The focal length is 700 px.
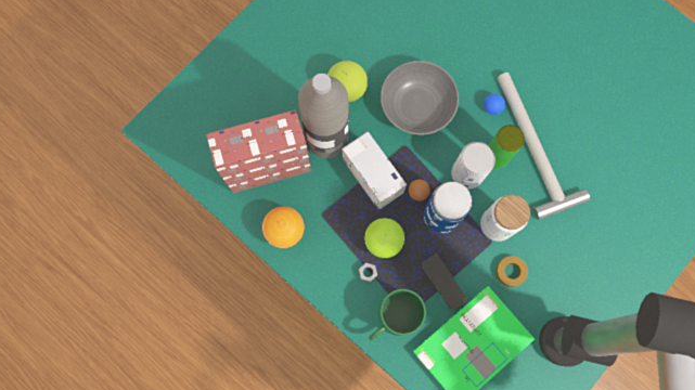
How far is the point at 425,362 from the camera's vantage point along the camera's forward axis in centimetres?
132.5

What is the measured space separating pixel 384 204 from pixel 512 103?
1.122 ft

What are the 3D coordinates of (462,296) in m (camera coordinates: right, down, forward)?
(0.222, 0.196, 1.357)

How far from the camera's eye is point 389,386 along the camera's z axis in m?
1.965

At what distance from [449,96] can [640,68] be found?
1.377 feet

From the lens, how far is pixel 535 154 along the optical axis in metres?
1.418

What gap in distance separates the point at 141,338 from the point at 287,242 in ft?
2.822

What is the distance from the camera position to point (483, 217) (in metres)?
1.383

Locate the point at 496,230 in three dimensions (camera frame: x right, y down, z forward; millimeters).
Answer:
(279, 66, 1313)

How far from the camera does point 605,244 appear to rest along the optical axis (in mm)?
1401

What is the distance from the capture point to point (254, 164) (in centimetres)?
126.8

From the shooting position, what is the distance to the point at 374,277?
4.521 feet

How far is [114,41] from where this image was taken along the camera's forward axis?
7.167ft

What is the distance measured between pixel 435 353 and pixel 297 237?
0.341 metres
